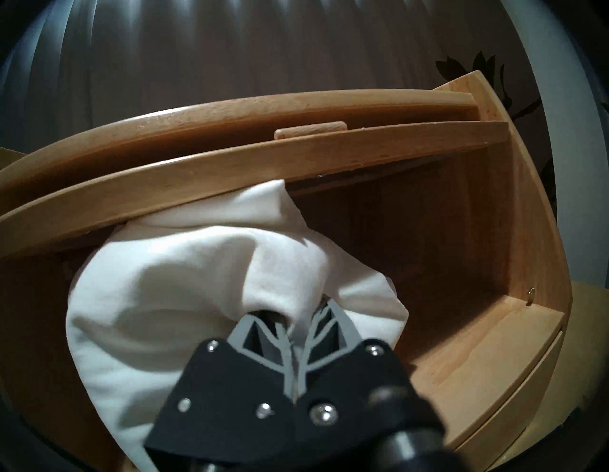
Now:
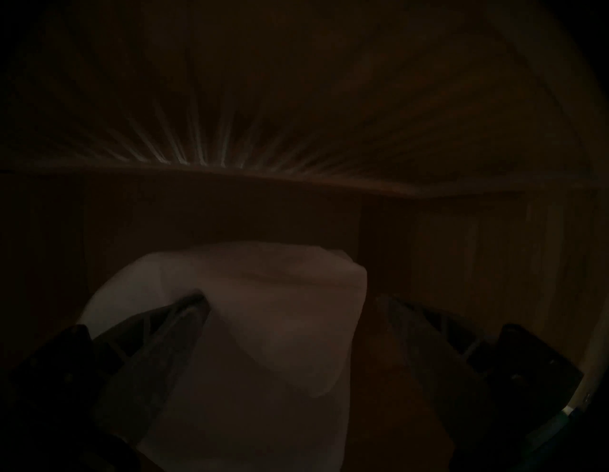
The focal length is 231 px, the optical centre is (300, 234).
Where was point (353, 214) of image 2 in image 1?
[340, 199]
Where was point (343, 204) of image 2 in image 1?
[330, 194]
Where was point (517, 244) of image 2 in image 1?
[437, 198]
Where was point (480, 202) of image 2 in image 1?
[411, 176]
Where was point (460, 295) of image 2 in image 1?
[417, 238]
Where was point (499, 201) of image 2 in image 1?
[421, 173]
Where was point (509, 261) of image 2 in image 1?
[436, 210]
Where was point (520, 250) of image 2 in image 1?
[440, 201]
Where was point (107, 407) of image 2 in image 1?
on the gripper
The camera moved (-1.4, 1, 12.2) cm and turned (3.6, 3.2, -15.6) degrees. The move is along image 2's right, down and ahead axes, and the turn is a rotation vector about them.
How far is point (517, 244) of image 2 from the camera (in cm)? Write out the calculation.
Same point in image 1: (437, 198)
Lens distortion: too large to triangulate
Depth ≈ 15.3 cm
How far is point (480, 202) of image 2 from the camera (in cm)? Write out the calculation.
Same point in image 1: (411, 176)
Lens distortion: too large to triangulate
Depth ≈ 18.5 cm
